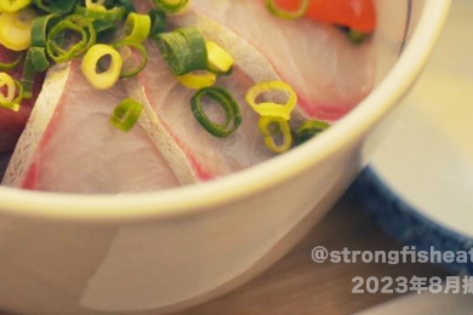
From the camera's point of view, is the bowl rim @ (30,198) or the chopped green onion @ (272,104) farther away?
The chopped green onion.
need distance the bowl rim @ (30,198) to the raw fish slice @ (91,142)
Give it in cm.
About 3.2 cm.
